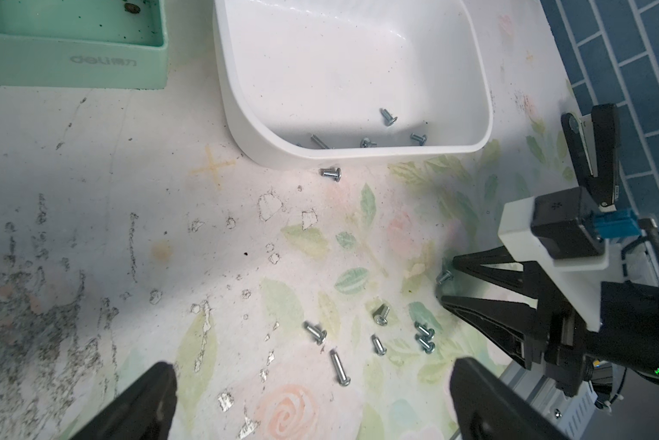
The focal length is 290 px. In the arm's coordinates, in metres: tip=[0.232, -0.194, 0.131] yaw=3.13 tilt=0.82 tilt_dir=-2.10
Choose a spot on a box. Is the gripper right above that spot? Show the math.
Box: at (251, 133)
Spot straight below the gripper: (232, 312)
Gap right in the picture ≈ -0.006 m, after correcting for the viewing angle (in raw pixels, the point is right of the landing spot)
Gap up in the picture ≈ 0.102 m
Picture right, in the arm's axes = (cos(yaw), sin(yaw)) = (cos(3.13), sin(3.13)) = (-1.000, 0.012)
Picture up, in the arm's axes = (-sin(yaw), cos(yaw)) = (-0.012, -1.000)
Move = gap right * picture right + gap up * picture up = -0.006 * (-1.000, 0.012) + 0.102 * (-0.012, -1.000) = (0.005, -0.102) m
New position = tip + move = (0.232, -0.194) + (0.005, -0.102) = (0.237, -0.296) m
Distance to move = sqrt(0.005^2 + (-0.102)^2) = 0.102 m
Lined up (within 0.02 m)? 0.102 >= 0.02, so no
